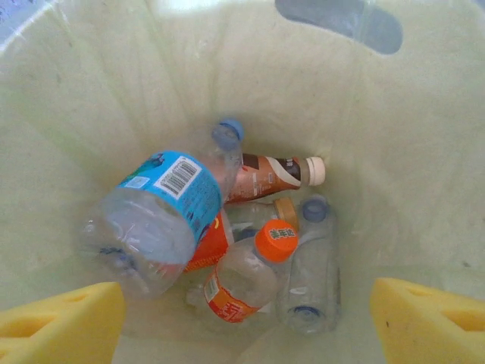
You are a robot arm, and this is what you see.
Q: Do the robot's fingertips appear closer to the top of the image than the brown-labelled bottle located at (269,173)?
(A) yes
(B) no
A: (B)
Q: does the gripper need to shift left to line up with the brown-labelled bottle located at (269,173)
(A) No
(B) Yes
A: (A)
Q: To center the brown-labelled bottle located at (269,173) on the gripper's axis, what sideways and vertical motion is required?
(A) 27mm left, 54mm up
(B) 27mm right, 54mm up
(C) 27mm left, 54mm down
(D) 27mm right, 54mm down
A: (D)
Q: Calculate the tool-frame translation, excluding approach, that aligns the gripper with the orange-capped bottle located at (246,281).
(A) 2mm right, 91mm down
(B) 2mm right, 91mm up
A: (A)
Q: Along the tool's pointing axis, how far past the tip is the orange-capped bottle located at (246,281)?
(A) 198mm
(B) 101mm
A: (B)
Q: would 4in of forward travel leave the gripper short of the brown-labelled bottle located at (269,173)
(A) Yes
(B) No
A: (A)
